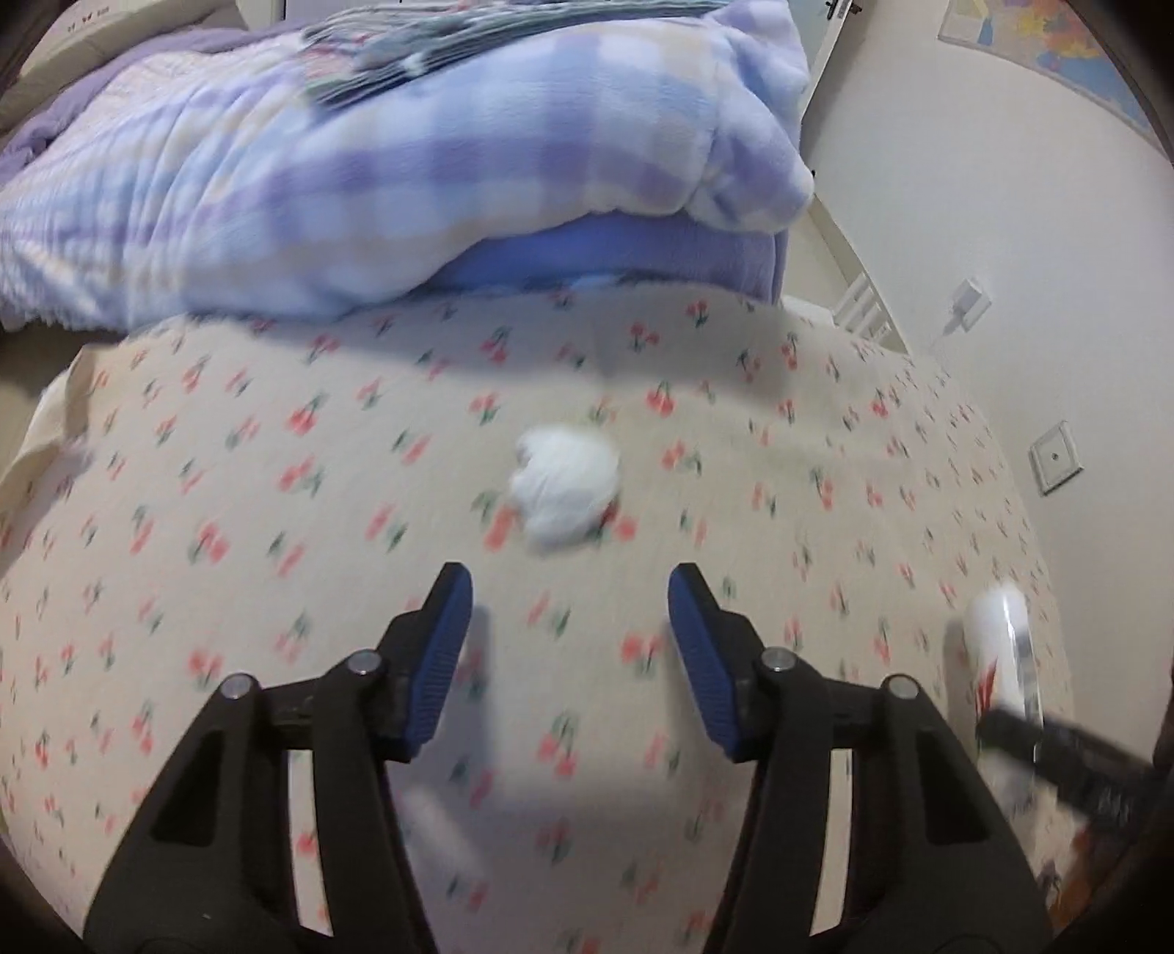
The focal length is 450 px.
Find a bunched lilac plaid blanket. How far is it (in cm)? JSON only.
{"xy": [367, 184], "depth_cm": 12.8}
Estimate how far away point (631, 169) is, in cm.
13.4
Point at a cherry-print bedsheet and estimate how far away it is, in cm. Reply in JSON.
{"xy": [221, 588], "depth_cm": 12.0}
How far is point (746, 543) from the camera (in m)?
0.17
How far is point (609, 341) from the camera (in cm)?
20.5
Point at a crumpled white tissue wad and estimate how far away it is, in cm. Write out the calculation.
Pixel: (566, 481)
Endpoints: (564, 423), (564, 547)
Span in the image = 547 − 423 = 124 px
Physical span ≈ 4.3 cm
Depth = focal length × physical span / span in the image = 450 × 4.3 / 124 = 15.6 cm
